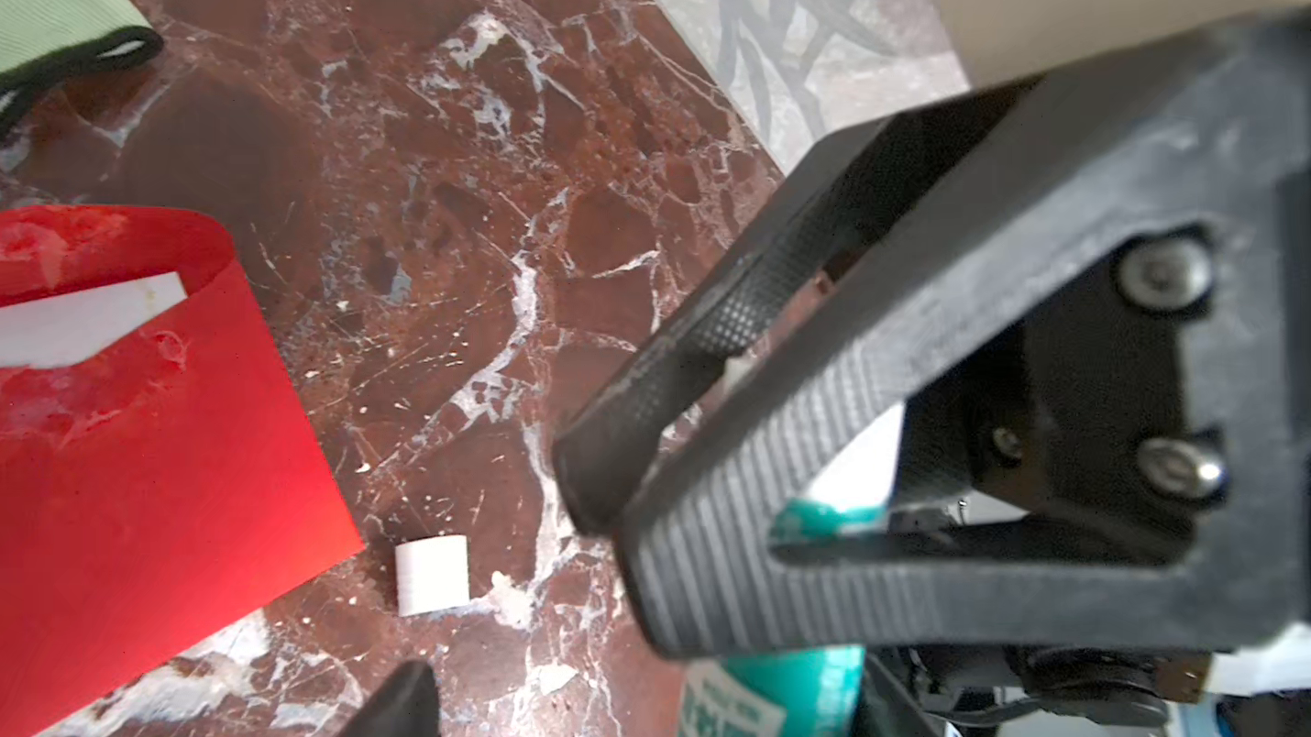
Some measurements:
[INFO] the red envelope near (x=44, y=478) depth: 17.3 cm.
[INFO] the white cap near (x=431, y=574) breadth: 2.5 cm.
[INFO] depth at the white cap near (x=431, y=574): 21.3 cm.
